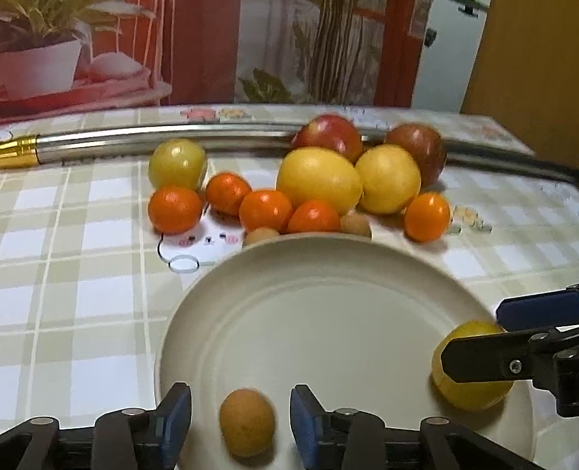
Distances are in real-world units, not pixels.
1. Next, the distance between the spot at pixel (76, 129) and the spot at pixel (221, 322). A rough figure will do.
31 cm
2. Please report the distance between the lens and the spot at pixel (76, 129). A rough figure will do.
39 cm
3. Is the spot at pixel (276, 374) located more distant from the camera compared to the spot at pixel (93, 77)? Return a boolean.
False
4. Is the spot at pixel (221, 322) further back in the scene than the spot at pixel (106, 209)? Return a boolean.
False
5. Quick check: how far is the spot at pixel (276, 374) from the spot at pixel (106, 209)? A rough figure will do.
18 cm
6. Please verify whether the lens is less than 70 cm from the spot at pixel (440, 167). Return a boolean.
True
